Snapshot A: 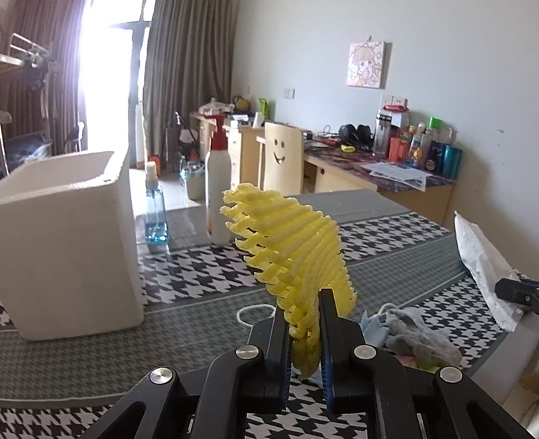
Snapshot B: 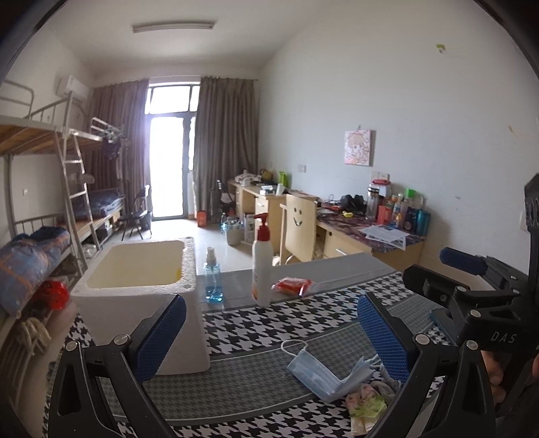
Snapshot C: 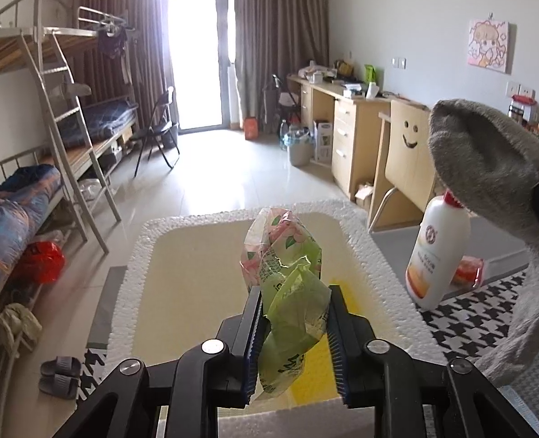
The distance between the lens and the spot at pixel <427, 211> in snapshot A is 1016 mm.
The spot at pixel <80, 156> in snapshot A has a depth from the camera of 305 mm.
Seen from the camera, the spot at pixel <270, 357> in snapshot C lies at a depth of 91 mm.
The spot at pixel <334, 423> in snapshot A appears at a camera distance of 181 mm.
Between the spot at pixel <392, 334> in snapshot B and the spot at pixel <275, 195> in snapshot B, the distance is 1952 mm.
